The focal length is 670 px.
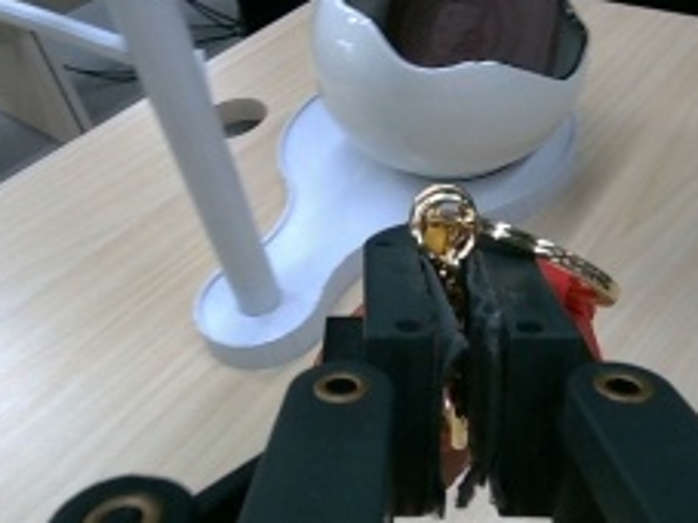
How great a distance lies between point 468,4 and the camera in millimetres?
312

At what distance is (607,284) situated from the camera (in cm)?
10.8

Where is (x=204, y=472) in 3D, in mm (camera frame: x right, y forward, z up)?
(-54, 259, -79)

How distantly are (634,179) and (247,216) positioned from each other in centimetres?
19.6

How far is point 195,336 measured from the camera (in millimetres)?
310

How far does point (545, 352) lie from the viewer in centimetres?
7.7

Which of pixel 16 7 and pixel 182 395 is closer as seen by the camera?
pixel 16 7

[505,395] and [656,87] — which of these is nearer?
[505,395]

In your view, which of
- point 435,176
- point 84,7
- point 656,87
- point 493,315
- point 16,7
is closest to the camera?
point 493,315

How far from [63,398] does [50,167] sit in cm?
20.0

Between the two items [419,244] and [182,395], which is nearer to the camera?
[419,244]

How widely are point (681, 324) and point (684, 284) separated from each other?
0.87 inches

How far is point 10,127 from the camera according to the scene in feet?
6.204

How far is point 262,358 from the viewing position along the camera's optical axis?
11.17 inches

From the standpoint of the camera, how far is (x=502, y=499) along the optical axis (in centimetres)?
8.3

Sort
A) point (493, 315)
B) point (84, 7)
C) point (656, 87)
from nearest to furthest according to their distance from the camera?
point (493, 315) → point (656, 87) → point (84, 7)

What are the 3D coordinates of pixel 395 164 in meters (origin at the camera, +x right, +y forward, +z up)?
(0.022, 0.312, 0.046)

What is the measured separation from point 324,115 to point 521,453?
336mm

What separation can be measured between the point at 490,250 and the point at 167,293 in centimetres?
25.0

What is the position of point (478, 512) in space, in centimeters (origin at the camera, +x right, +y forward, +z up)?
(4.4, 22.6, -8.5)

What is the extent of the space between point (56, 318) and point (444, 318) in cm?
29.0

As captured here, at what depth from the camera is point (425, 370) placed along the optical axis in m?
0.080

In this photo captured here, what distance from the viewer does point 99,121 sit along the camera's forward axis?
178.3 cm
